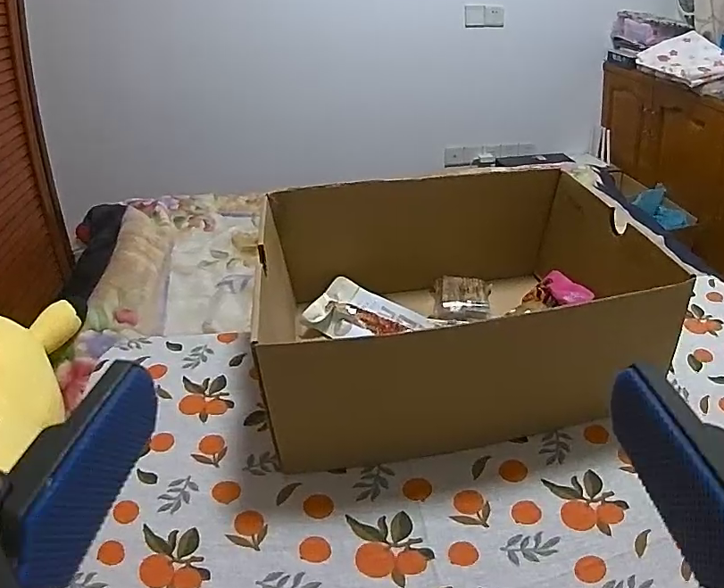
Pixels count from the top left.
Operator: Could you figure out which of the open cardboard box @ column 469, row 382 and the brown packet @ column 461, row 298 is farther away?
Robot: The brown packet
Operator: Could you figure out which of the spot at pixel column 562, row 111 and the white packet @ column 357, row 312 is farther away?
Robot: The spot at pixel column 562, row 111
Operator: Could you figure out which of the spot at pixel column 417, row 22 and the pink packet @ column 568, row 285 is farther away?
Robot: The spot at pixel column 417, row 22
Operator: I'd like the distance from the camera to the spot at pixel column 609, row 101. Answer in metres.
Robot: 2.155 m
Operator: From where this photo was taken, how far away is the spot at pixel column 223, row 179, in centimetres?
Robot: 222.0 cm
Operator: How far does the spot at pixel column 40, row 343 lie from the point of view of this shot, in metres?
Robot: 0.697 m
